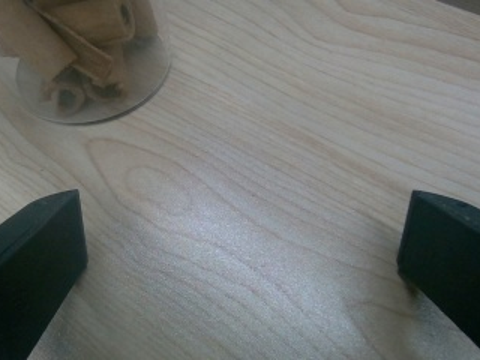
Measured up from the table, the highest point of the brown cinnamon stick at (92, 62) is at 0.04 m.
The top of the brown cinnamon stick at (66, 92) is 0.02 m above the table.
